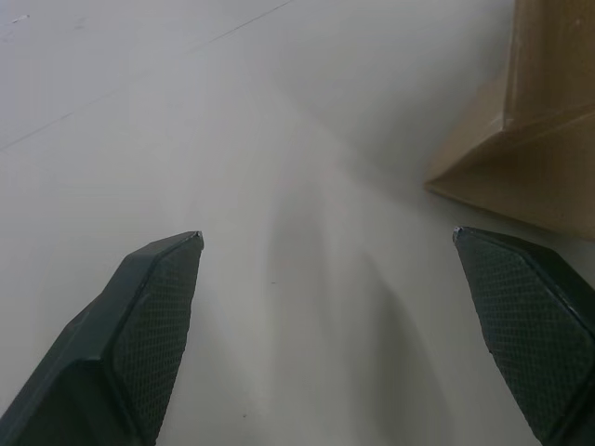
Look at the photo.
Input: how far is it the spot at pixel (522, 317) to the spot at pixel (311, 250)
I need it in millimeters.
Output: 81 mm
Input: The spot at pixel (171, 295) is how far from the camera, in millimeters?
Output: 77 mm
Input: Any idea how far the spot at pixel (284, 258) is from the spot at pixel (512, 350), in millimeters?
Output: 84 mm
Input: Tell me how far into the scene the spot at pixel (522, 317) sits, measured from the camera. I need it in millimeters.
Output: 71 mm
